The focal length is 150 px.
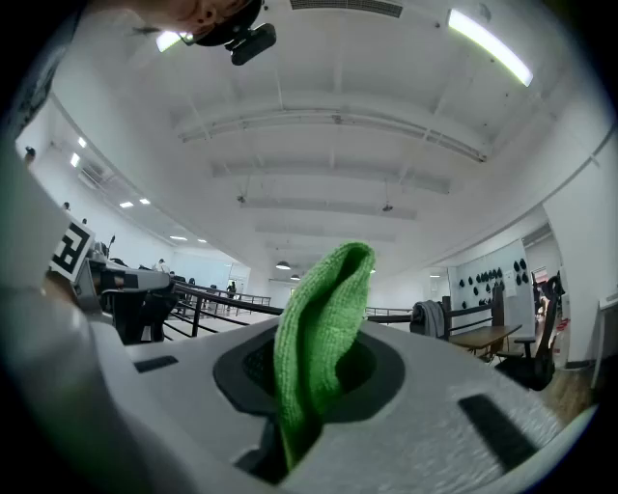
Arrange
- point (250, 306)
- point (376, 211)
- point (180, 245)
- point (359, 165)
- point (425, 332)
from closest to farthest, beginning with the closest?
point (425, 332) → point (250, 306) → point (359, 165) → point (376, 211) → point (180, 245)

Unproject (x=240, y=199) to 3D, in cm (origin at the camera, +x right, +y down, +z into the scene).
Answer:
(-141.6, -89.4, 273.1)

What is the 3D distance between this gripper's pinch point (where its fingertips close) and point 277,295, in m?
8.42

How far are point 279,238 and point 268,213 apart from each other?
141.2 cm

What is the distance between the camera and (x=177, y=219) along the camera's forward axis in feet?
8.56

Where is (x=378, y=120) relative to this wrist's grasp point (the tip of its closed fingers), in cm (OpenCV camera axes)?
(88.8, -166.0, 135.0)

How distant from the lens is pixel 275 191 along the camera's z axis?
3558mm

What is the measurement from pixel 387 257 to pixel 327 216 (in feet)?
10.51

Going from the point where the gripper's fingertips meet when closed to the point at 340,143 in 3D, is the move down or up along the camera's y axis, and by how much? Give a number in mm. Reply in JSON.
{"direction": "up", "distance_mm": 1767}

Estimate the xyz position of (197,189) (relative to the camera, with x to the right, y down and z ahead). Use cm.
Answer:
(-276.6, -131.1, 291.5)

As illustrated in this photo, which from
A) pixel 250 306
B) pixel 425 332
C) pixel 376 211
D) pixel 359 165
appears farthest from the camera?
pixel 376 211

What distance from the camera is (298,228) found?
5187 mm

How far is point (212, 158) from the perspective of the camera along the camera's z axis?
2537 millimetres

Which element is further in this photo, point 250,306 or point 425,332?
point 250,306

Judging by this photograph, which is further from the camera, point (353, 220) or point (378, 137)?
point (353, 220)

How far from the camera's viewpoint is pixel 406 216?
12.351 feet

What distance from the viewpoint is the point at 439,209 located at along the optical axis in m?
2.85

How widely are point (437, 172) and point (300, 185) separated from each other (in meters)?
3.02

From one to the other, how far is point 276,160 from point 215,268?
539.5 centimetres

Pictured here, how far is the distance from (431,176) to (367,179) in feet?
4.63

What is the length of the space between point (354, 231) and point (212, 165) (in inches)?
178.87

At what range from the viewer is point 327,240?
552.7 centimetres

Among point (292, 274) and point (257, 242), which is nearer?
point (257, 242)

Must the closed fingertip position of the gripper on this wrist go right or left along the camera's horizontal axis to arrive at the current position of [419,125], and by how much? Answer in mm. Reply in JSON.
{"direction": "right", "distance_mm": 1505}

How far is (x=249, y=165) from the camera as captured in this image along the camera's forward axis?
9.106 ft

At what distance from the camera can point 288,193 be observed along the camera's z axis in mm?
3600

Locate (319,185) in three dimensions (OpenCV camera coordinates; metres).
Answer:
(0.201, -1.335, 3.243)
